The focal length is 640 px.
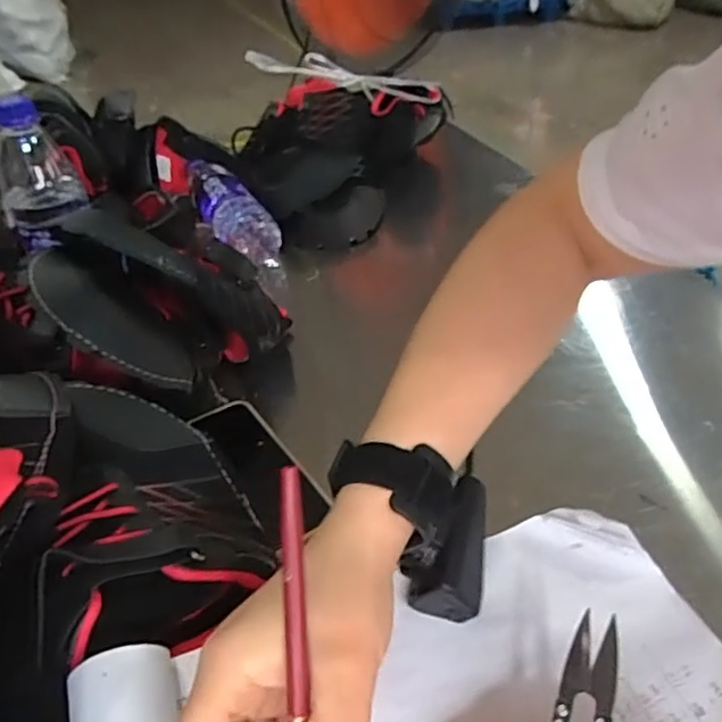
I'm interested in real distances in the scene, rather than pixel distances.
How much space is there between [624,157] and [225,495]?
0.981 ft

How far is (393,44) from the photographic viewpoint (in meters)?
1.24

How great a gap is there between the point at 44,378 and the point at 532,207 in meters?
0.32

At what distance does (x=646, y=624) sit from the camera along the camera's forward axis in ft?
1.01

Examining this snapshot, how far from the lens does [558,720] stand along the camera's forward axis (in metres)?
0.24

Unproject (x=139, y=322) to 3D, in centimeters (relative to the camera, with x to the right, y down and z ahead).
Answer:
(-16.1, -2.8, 48.4)

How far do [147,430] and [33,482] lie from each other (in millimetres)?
103

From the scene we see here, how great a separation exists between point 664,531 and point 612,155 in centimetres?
29.9

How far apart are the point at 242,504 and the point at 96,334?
0.516 ft

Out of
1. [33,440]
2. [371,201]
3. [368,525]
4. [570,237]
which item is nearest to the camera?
[368,525]

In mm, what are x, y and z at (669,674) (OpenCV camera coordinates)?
(146, 148, 290)

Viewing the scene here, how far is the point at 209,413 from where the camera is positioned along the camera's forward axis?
0.56m

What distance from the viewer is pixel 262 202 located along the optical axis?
77.7 centimetres

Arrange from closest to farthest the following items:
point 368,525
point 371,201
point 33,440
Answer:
point 368,525, point 33,440, point 371,201

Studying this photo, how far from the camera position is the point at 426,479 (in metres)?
0.29

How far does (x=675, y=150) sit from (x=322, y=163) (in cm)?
59.4

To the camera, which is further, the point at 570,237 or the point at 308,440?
the point at 308,440

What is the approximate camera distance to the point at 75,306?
0.46 meters

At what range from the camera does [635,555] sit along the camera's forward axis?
0.33m

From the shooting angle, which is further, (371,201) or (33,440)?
(371,201)

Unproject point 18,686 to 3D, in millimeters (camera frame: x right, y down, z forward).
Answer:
(-187, 179, 366)

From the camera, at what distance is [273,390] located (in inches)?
23.85
